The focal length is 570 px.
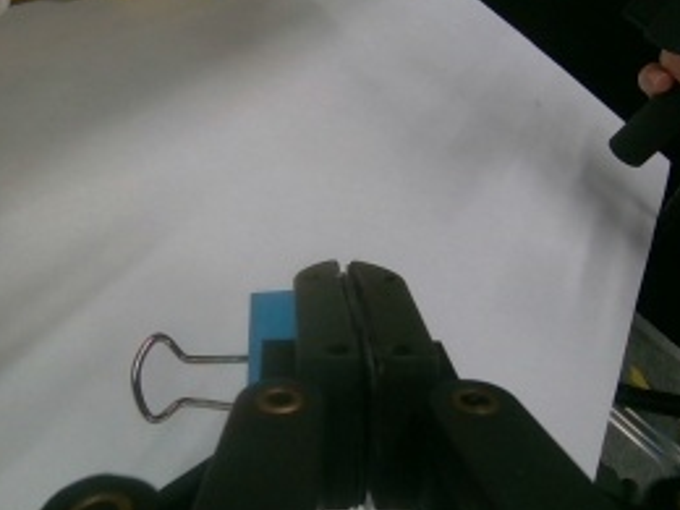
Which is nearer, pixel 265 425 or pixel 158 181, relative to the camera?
pixel 265 425

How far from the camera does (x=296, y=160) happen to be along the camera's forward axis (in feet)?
0.821

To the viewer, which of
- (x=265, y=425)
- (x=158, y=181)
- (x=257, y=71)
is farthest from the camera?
(x=257, y=71)

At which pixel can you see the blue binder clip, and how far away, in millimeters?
(268, 320), 109 millimeters

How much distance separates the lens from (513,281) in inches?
11.03

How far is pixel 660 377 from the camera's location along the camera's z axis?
1.494 m

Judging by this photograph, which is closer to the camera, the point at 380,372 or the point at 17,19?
the point at 380,372

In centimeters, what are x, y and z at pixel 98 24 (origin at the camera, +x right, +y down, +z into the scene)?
(-10.3, -9.8, 23.5)

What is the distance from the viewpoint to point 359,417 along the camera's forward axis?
81 millimetres

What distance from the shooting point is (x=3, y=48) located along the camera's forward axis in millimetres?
202

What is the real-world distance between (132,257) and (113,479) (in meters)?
0.134

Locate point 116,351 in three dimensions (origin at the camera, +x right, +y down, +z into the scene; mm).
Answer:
(-66, 29, 162)

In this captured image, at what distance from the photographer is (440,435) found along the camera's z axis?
68 millimetres

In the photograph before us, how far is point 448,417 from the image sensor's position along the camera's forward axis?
69 millimetres

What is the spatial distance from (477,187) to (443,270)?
0.072 metres

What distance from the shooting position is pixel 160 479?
0.487 ft

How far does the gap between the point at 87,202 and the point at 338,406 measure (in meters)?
0.140

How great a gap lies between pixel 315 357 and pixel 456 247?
0.202 meters
